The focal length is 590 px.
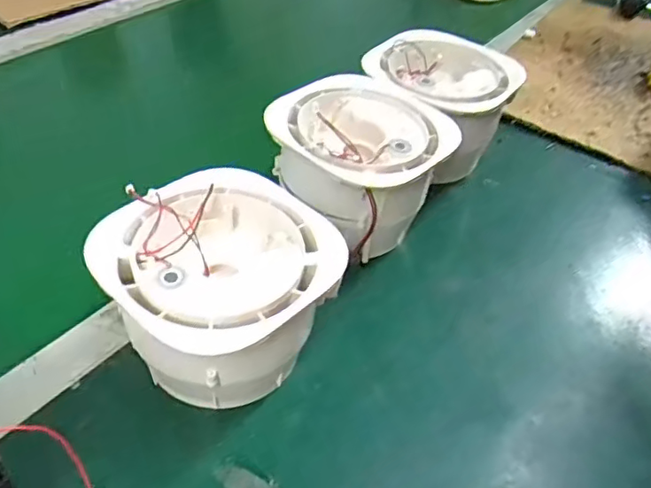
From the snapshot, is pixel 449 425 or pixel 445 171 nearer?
pixel 449 425

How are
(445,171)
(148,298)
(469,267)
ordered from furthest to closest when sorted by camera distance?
(445,171)
(469,267)
(148,298)

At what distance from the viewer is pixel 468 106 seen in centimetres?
55.0

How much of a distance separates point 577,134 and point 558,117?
0.115ft

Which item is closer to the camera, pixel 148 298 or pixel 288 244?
pixel 148 298

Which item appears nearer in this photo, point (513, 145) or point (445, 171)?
point (445, 171)

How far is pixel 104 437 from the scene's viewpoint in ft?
1.222

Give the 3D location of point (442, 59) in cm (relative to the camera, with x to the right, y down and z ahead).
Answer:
(12.4, -19.6, 62.9)

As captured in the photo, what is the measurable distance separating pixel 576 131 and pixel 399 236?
36.5cm

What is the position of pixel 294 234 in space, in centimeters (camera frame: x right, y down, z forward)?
(-2.1, -0.6, 39.0)

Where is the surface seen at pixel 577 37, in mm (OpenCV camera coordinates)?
(426, -349, 1002)

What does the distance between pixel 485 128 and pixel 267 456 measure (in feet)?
1.263

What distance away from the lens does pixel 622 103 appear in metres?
0.804

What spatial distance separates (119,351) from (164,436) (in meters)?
0.077

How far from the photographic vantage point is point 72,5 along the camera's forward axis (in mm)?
842

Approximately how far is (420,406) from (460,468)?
49mm

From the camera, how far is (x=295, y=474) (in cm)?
36.5

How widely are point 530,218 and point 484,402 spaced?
0.796ft

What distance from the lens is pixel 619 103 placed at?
0.805m

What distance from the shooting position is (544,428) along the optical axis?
0.399 metres

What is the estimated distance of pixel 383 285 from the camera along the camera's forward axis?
0.500 m

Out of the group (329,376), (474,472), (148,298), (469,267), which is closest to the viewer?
(148,298)

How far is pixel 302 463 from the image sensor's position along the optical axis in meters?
0.370
